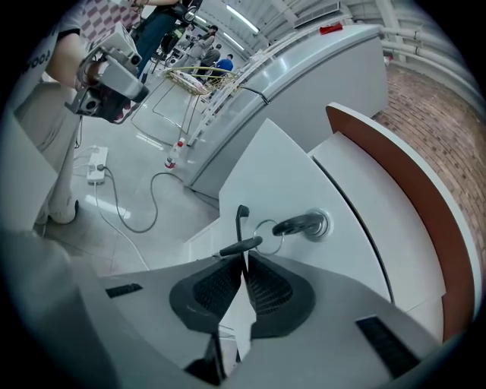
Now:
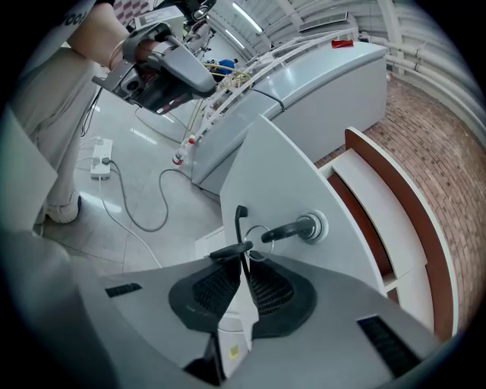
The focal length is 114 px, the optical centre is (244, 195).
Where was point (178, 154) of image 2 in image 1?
[169, 158]
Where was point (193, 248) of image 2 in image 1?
[180, 250]
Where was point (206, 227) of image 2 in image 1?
[196, 229]
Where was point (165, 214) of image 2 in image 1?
[155, 216]
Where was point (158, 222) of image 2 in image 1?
[147, 223]
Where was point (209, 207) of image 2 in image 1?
[201, 208]
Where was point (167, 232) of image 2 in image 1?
[155, 233]
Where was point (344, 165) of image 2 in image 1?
[328, 153]
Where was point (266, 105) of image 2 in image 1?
[248, 100]
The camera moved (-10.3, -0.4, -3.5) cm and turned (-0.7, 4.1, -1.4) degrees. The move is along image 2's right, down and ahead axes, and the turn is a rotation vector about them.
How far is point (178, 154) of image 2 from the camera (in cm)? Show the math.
Same point in image 1: (169, 158)
Lens distortion: too large to triangulate
Depth by eye ≈ 61.8 cm
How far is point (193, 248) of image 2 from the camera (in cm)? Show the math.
Same point in image 1: (180, 250)
Lens distortion: too large to triangulate
Depth by eye ≈ 51.0 cm
